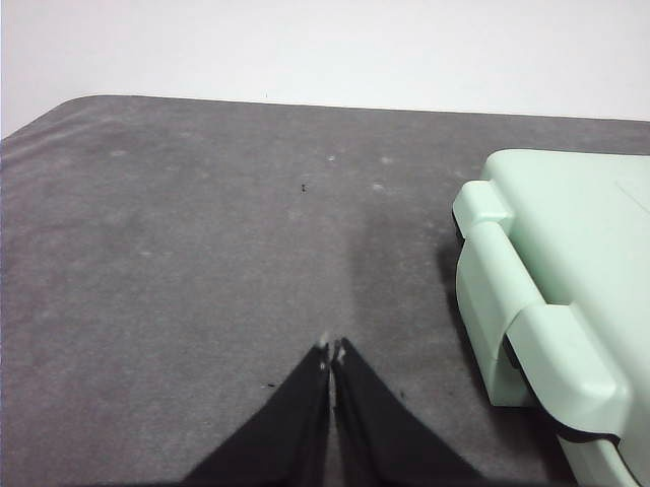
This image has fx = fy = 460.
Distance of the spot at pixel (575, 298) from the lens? Roughly 20.3 centimeters.
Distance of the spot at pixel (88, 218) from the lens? Roughly 39.3 centimeters.
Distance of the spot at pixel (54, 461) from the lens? Roughly 21.6 centimeters.
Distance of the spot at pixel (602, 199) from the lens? Roughly 27.0 centimeters.
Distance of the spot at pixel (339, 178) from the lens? Roughly 48.7 centimeters.
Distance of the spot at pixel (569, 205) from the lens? Roughly 26.2 centimeters.
